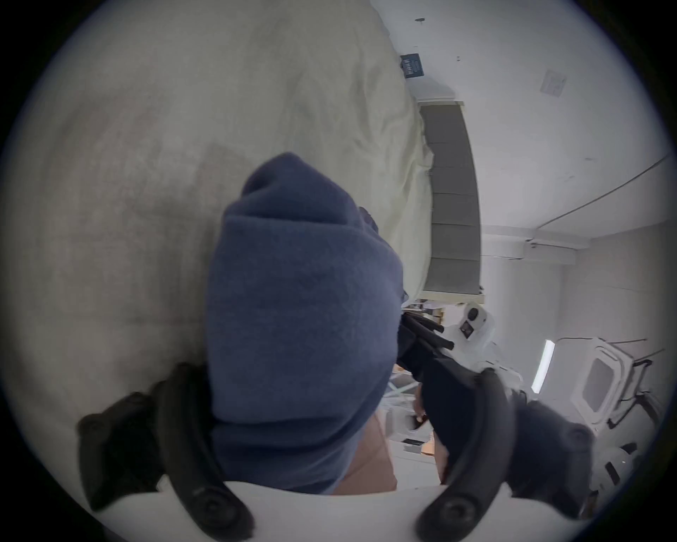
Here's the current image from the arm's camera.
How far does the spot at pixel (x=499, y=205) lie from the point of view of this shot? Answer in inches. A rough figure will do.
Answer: About 96 inches.
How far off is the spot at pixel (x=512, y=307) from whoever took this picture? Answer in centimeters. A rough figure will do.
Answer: About 273 centimeters.
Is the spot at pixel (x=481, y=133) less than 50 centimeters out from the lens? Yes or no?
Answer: No.
